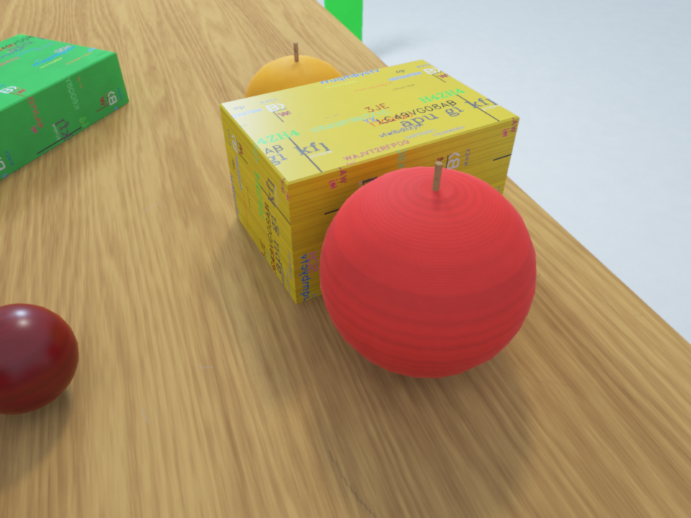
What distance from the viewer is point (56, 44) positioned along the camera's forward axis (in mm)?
395

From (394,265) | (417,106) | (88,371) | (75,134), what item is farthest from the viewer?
(75,134)

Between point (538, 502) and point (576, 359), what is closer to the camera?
point (538, 502)

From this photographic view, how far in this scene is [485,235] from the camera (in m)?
0.18

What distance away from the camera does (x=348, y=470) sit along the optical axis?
0.19m

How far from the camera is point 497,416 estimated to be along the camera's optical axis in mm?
211

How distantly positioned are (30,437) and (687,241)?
1.74m

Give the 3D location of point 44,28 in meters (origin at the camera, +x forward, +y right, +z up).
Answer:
(0.526, -0.281, 0.215)

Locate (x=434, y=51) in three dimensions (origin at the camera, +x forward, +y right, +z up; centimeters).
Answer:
(264.0, 41.7, 97.4)

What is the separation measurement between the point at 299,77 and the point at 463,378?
0.18 meters

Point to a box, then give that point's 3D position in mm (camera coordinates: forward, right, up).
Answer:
(348, 148), at (231, 1, 45)

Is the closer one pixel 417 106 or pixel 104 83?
pixel 417 106

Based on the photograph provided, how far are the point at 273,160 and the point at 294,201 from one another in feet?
0.06

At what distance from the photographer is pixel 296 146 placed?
23.2cm

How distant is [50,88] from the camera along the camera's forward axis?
1.129 ft

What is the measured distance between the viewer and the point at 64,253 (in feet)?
0.92

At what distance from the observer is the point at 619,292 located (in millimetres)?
261

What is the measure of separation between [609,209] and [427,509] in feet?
5.58
